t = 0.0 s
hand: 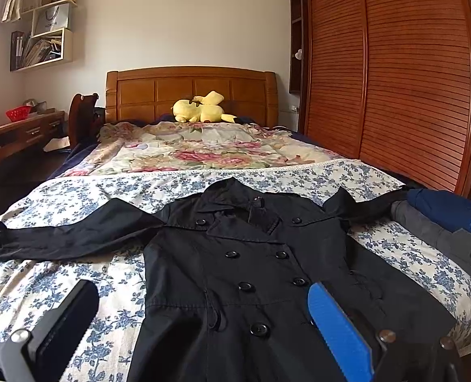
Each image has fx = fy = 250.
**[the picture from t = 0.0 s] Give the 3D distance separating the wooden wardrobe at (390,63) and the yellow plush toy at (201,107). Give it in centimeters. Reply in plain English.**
The distance of the wooden wardrobe at (390,63) from the yellow plush toy at (201,107) is about 136.8 cm.

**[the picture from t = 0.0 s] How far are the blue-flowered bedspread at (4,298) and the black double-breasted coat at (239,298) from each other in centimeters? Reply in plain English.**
The blue-flowered bedspread at (4,298) and the black double-breasted coat at (239,298) sit about 40.4 cm from each other.

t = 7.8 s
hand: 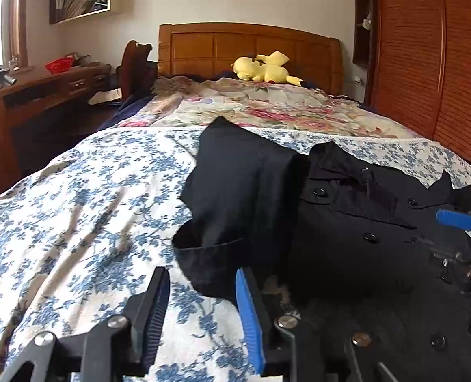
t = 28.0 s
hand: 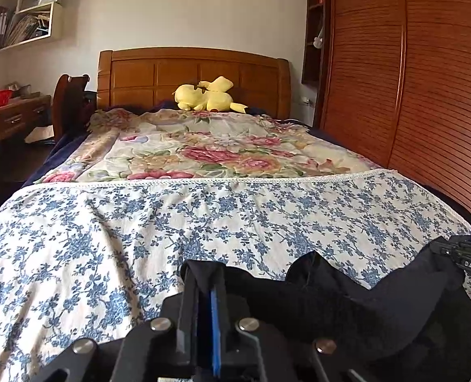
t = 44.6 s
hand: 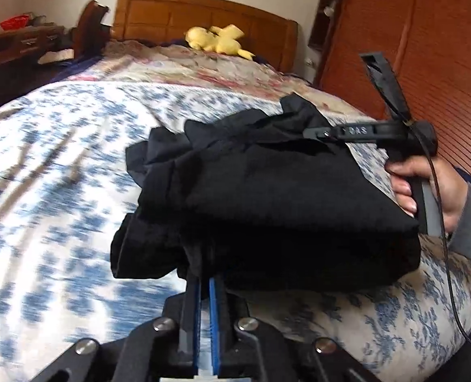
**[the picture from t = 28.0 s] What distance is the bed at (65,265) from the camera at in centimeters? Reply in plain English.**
The bed at (65,265) sits 33.4 cm from the camera.

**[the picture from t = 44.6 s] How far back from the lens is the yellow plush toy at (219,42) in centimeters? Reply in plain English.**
The distance from the camera to the yellow plush toy at (219,42) is 153.2 cm.

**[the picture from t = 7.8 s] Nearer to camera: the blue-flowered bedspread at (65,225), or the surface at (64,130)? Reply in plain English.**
In the depth comparison of the blue-flowered bedspread at (65,225) and the surface at (64,130), the closer one is the blue-flowered bedspread at (65,225).

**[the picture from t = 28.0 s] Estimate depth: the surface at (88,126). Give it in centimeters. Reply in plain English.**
The surface at (88,126) lies at roughly 119.0 cm from the camera.

